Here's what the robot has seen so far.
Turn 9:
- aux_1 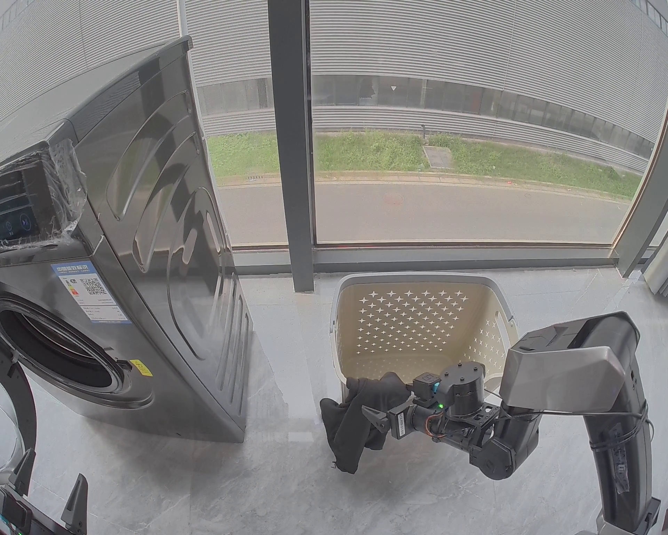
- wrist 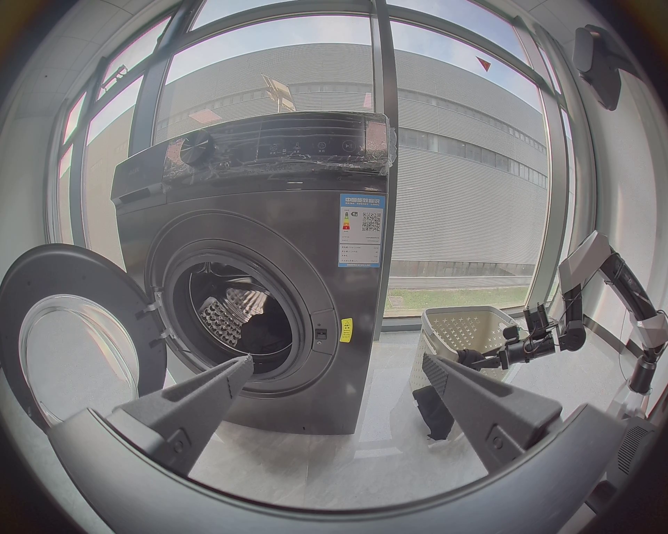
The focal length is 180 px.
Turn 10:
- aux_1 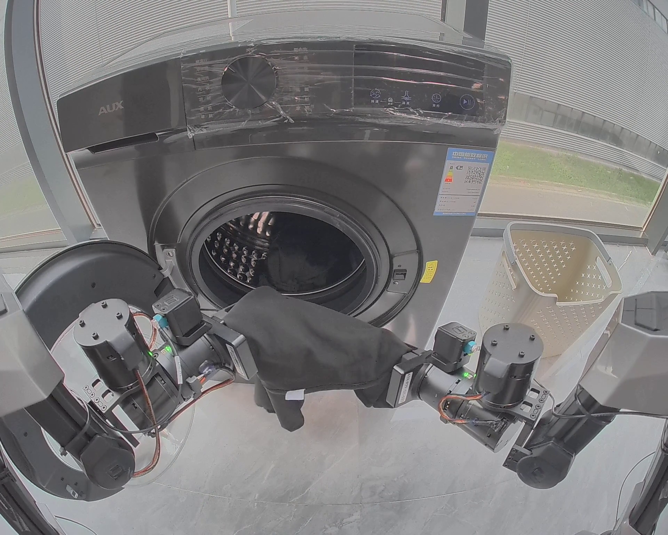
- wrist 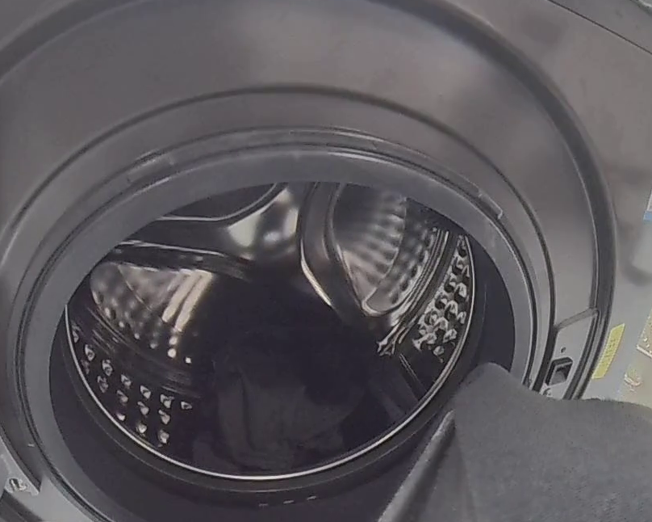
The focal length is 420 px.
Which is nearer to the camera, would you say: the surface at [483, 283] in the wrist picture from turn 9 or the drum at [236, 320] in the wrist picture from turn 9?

the drum at [236, 320] in the wrist picture from turn 9

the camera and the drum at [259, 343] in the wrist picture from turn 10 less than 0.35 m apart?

no

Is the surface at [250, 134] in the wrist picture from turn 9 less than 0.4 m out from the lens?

yes

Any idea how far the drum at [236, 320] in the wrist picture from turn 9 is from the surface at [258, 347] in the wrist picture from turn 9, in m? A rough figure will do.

0.13 m

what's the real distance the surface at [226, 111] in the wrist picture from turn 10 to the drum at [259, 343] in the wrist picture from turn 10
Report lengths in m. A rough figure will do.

0.35 m

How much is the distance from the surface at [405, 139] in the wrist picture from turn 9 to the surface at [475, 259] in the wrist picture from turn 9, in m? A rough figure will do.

0.81 m

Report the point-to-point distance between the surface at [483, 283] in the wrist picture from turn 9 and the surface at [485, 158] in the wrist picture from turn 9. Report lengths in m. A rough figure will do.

0.81 m

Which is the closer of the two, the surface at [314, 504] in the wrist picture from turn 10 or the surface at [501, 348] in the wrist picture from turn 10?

the surface at [501, 348] in the wrist picture from turn 10

